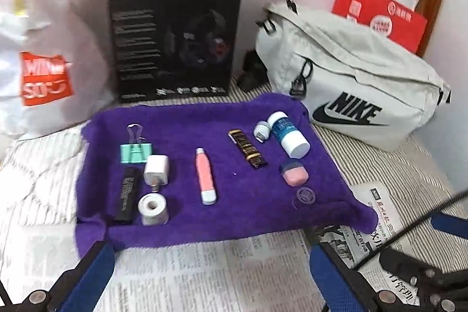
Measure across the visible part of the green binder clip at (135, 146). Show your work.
True span ≈ 5.5 cm
Opposite edges: (135, 123), (136, 163)
Span in the image = √((136 - 135)² + (163 - 123)²) = 40 px
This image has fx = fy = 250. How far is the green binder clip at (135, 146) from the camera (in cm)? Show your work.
Distance from the camera = focal length × true span / span in the image = 250 × 5.5 / 40 = 34.4 cm
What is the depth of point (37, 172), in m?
0.321
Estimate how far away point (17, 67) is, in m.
0.261
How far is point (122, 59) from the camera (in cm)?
36.4
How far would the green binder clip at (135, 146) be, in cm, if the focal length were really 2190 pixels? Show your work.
Distance from the camera = focal length × true span / span in the image = 2190 × 5.5 / 40 = 301.1 cm
